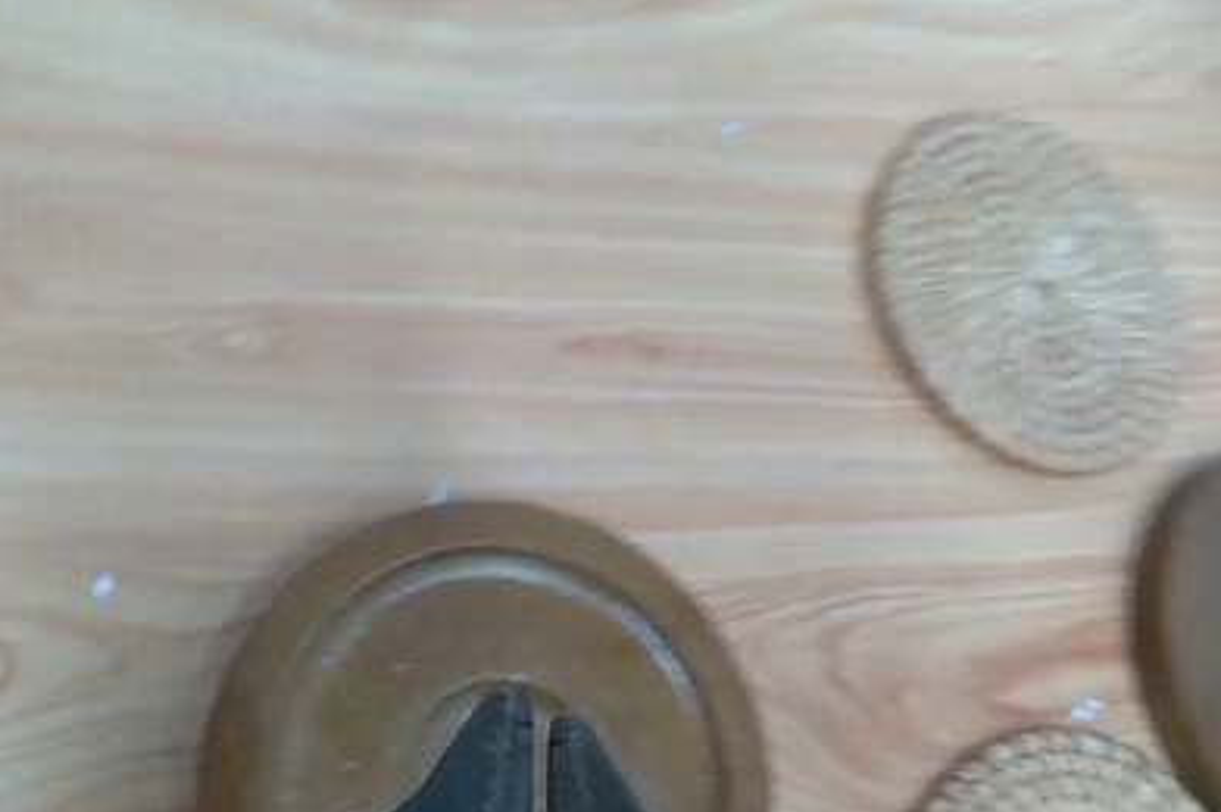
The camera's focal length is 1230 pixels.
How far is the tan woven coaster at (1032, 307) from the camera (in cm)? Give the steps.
True size ≈ 10.0 cm
Edges: (963, 115), (1087, 469)
Apparent size = √((1087 - 963)² + (469 - 115)²) = 375 px
Depth = focal length · true size / apparent size = 1230 · 10.0 / 375 = 32.8 cm
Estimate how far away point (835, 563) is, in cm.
27.1
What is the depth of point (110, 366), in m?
0.225
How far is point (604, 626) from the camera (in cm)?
24.2
